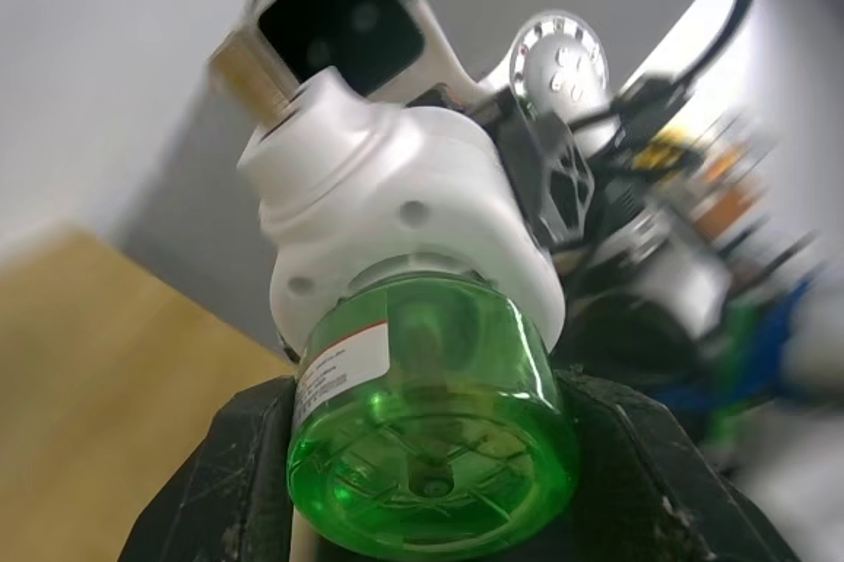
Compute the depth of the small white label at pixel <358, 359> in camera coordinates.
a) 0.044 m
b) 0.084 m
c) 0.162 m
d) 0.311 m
b
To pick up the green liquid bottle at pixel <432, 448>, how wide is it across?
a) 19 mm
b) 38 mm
b
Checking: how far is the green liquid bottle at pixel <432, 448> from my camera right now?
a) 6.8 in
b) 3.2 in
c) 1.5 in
b
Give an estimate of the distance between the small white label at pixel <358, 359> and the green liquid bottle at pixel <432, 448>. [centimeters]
1.7 cm
